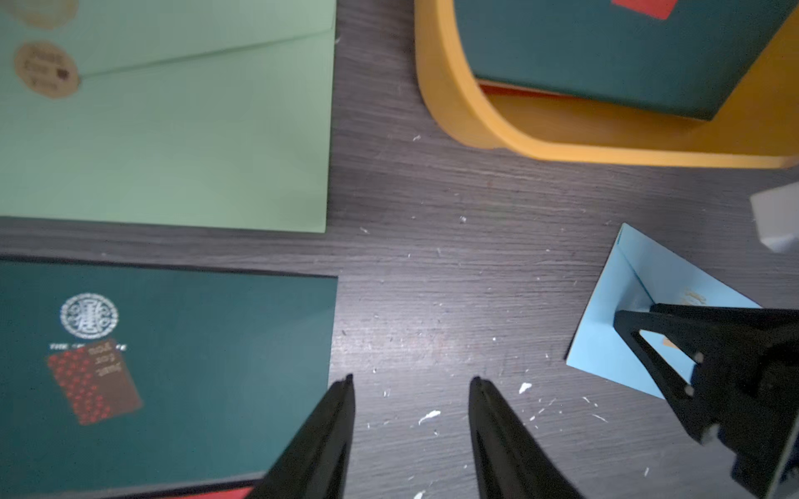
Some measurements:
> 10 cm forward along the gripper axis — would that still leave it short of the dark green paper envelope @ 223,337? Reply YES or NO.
NO
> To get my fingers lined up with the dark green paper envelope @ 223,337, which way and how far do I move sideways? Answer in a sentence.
Taken left-right from the claw, the dark green paper envelope @ 223,337 is located 3.7 in to the left.
